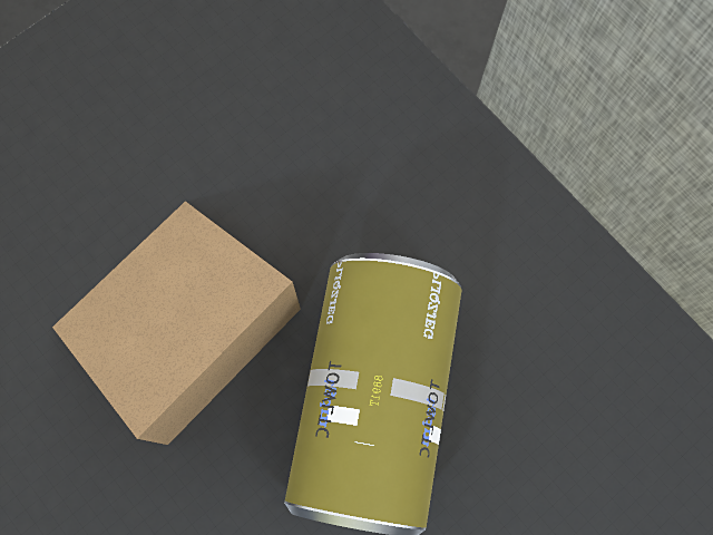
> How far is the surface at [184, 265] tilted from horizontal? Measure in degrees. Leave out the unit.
34
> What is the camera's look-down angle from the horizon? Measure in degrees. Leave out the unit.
75
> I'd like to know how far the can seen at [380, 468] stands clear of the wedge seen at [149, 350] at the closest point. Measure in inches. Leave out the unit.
0.5
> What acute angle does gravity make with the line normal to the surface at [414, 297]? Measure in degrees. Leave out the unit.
17
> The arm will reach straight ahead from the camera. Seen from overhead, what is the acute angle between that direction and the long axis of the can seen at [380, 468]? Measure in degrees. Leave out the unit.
9
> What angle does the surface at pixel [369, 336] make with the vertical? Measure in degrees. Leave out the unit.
76
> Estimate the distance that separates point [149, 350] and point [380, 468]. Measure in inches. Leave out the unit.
4.9
